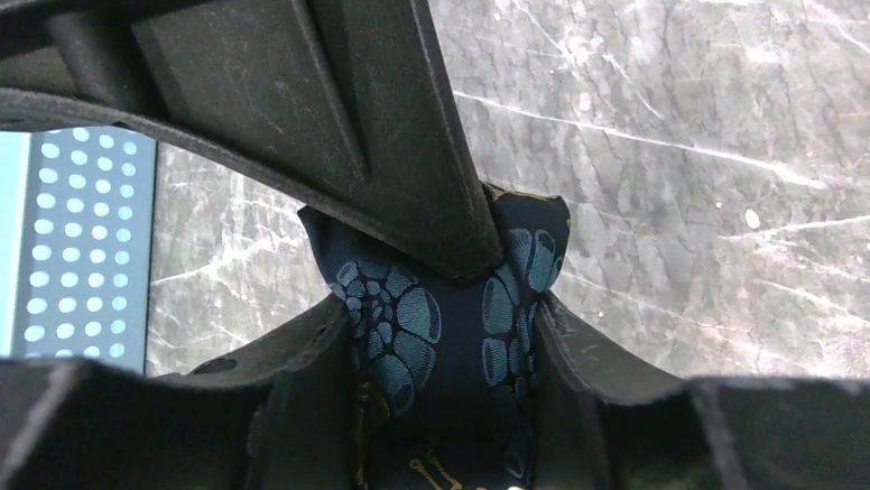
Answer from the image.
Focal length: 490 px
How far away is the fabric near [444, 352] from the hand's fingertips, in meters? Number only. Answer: 0.041
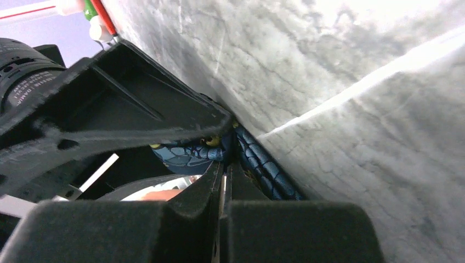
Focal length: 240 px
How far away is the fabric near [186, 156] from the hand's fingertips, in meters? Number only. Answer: 0.026
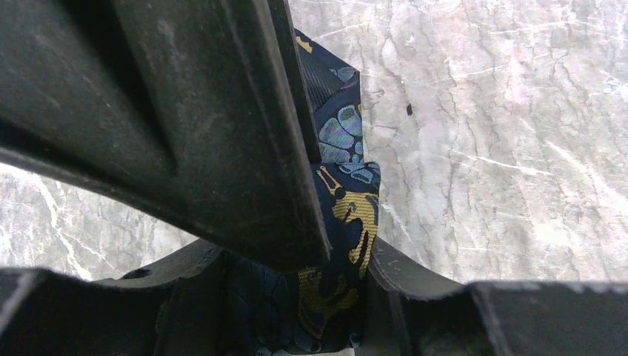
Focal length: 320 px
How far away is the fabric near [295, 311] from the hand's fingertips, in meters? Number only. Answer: 0.054
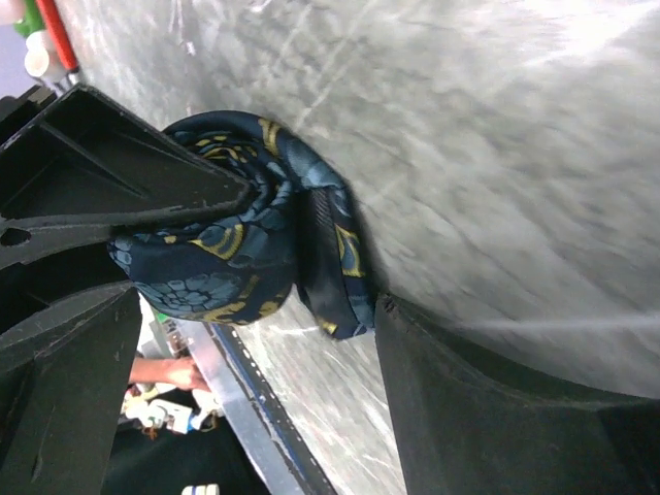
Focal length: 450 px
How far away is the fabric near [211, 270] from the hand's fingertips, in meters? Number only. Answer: 0.018
